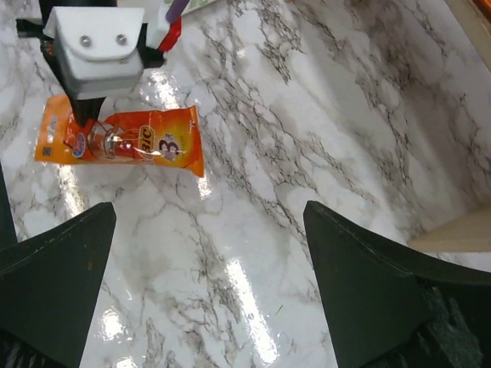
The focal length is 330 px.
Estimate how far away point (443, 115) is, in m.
0.467
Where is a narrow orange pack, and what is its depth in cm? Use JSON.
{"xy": [154, 138], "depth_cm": 32.6}
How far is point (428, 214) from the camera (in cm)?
42.8
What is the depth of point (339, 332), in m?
0.107
